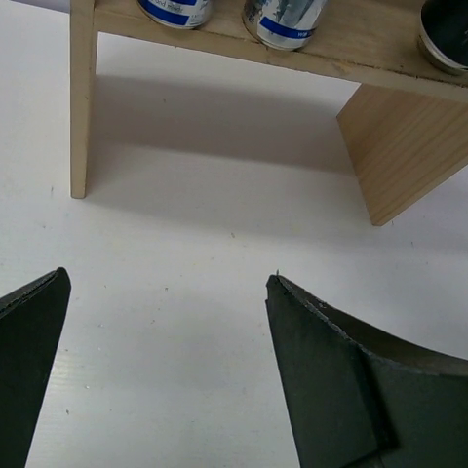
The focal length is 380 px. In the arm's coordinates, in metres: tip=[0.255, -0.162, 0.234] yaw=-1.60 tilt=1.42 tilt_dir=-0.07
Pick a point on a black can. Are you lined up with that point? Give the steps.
Black can: at (457, 31)
Where the gripper would land if lowered straight down: (105, 381)
Gap right in the picture ≈ 0.192 m
Gap up in the picture ≈ 0.198 m
Picture right, in the arm's axes = (cos(yaw), sin(yaw)) = (cos(-1.60), sin(-1.60)) = (-0.029, -1.000)
Picture up, in the arm's axes = (-sin(yaw), cos(yaw)) = (1.000, -0.029)
Move = gap right × picture right + gap up × picture up = 0.192 × (-0.029, -1.000) + 0.198 × (1.000, -0.029) = (0.192, -0.198) m
Goal = tip + move = (0.255, -0.162) + (0.192, -0.198) = (0.447, -0.360) m
Distance to move = √(0.192² + (-0.198)²) = 0.276 m
Lined up (within 0.02 m)? 0.276 ≥ 0.02, so no
